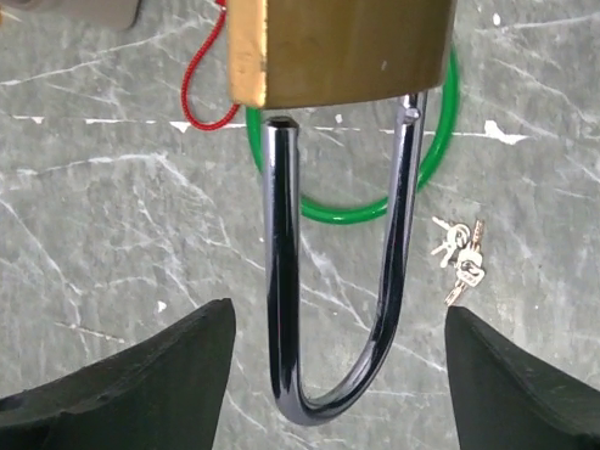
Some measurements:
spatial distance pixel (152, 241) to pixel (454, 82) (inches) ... 12.9
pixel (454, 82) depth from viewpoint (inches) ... 15.4
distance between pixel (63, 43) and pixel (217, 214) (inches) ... 10.2
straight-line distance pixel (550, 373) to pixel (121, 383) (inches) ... 3.0
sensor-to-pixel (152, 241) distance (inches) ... 21.4
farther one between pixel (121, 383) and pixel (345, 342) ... pixel (345, 342)
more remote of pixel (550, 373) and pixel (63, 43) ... pixel (63, 43)
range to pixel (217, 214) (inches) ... 19.9
